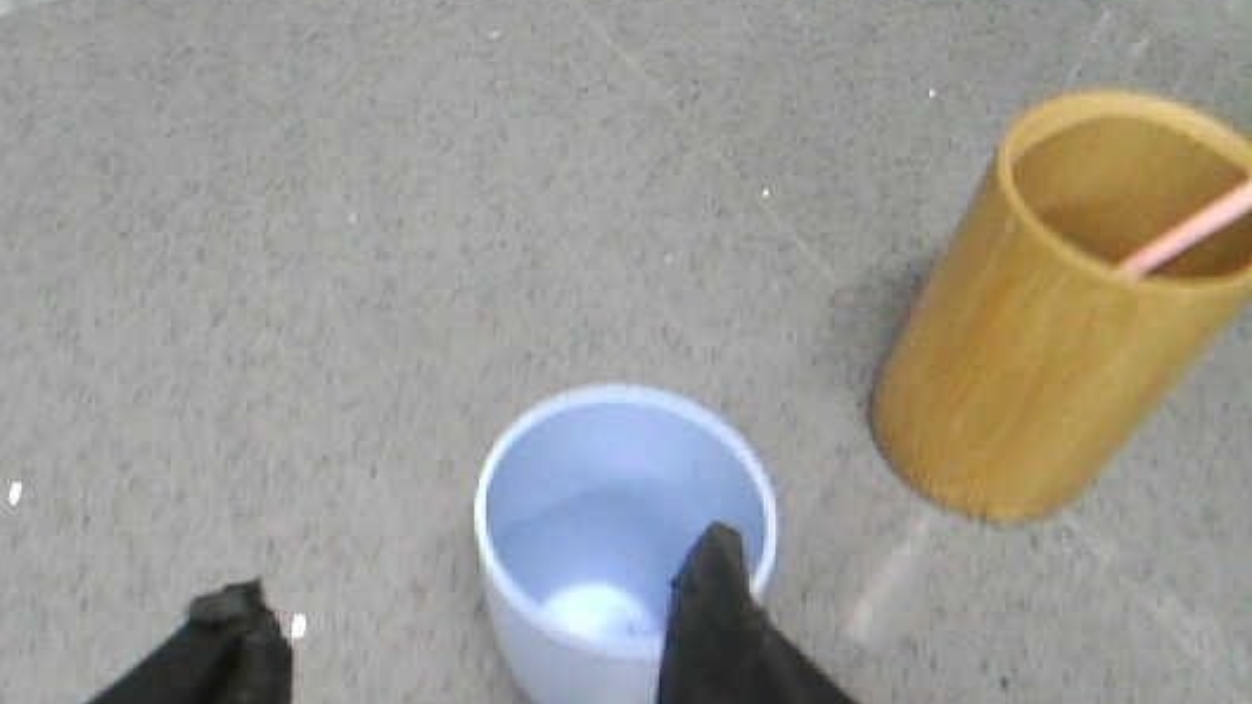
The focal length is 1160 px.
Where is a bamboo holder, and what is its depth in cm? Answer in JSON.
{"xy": [1054, 306], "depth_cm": 33.0}
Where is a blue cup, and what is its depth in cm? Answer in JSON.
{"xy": [624, 544], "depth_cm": 38.0}
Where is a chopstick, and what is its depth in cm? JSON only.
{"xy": [1189, 235], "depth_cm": 34.3}
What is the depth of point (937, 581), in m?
0.407
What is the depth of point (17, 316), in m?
0.472
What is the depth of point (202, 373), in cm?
45.7
